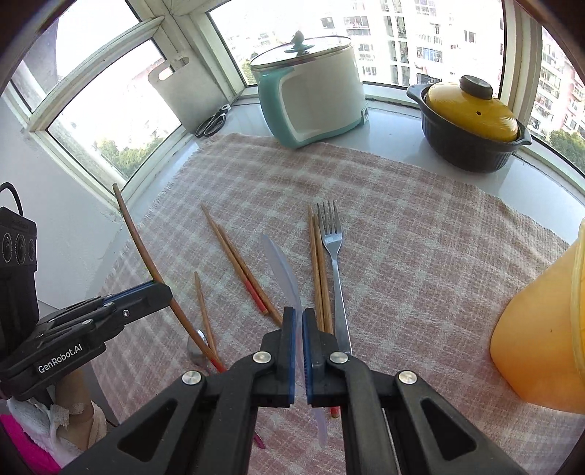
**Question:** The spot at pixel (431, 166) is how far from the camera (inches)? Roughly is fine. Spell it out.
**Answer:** ten inches

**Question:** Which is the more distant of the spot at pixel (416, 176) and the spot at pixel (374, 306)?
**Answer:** the spot at pixel (416, 176)

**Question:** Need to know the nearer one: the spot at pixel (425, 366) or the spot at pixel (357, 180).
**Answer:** the spot at pixel (425, 366)

